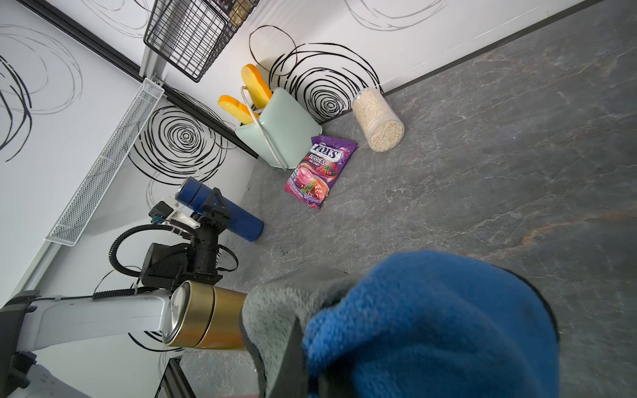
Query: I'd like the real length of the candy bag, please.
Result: 16.0 centimeters
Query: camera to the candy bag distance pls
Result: 49.9 centimeters
